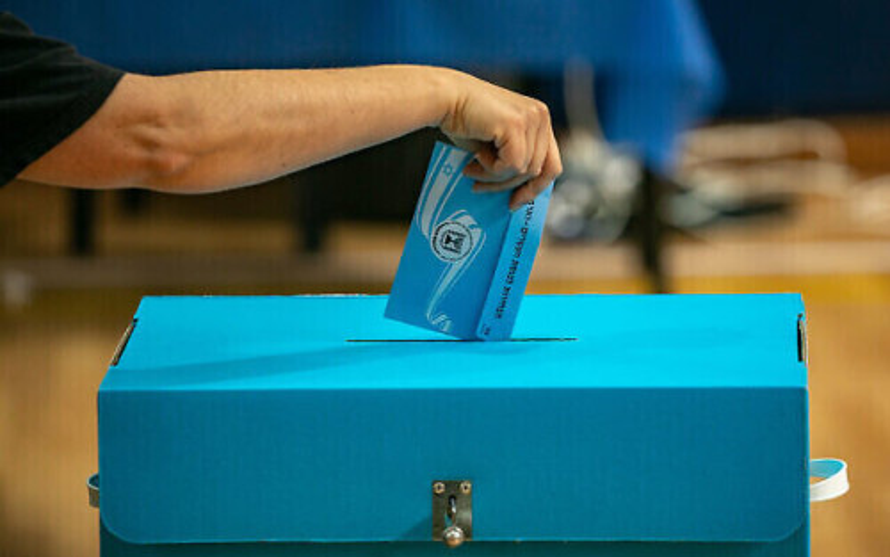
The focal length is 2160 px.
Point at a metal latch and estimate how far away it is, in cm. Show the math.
Location: (453, 511)
Edge pixels: (453, 481), (453, 547)
Span in the image = 547 − 481 = 66 px
Real span ≈ 5.2 cm
Depth = focal length × real span / span in the image = 2160 × 5.2 / 66 = 170.2 cm
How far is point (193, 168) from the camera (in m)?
1.671
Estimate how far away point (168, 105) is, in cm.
163.9
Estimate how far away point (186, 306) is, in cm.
198.1
